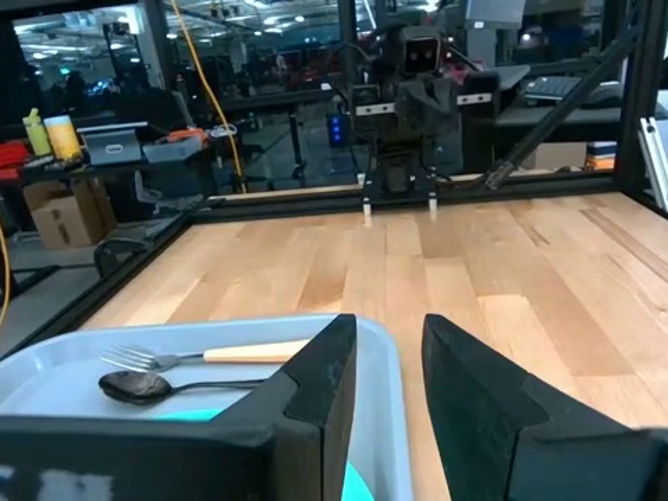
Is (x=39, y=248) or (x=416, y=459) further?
(x=39, y=248)

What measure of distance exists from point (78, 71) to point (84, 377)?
3987 millimetres

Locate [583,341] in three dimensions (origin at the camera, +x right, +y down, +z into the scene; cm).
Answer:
(22.0, 8.0, 38.8)

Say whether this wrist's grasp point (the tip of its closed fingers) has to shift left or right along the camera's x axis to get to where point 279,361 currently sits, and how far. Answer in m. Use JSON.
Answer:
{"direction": "left", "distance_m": 0.063}

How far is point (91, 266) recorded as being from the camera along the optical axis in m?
3.376

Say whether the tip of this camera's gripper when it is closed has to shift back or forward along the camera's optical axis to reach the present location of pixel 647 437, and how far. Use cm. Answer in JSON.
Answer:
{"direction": "back", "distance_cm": 7.4}

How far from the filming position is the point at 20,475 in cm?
3.7

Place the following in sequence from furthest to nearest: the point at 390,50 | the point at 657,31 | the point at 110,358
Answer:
the point at 657,31 > the point at 390,50 > the point at 110,358

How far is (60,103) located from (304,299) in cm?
404.2

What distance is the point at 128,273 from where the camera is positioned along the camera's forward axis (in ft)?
2.070

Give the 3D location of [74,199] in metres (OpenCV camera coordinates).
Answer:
(-2.040, -0.399, 3.571)

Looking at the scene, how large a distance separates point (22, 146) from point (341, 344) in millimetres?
2995

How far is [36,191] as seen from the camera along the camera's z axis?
370.4 centimetres

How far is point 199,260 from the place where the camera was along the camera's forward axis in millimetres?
668

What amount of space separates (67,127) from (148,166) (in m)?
0.581

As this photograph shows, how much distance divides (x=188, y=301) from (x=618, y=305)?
471 mm

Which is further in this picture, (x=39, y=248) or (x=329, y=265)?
(x=39, y=248)

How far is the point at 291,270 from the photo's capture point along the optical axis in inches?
23.61

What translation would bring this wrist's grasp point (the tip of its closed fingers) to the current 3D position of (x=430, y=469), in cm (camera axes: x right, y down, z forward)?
(4.9, 12.2, 17.8)

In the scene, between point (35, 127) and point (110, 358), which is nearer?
point (110, 358)

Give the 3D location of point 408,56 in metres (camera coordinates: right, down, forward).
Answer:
(0.092, -0.239, 0.552)

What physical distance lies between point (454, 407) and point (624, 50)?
0.787 metres

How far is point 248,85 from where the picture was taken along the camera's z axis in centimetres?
369.7

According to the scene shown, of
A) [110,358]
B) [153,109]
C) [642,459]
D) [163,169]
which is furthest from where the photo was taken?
[153,109]

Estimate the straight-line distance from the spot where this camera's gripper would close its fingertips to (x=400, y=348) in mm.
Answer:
316

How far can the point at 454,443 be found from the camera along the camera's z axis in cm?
8.0

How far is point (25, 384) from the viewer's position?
0.413 m
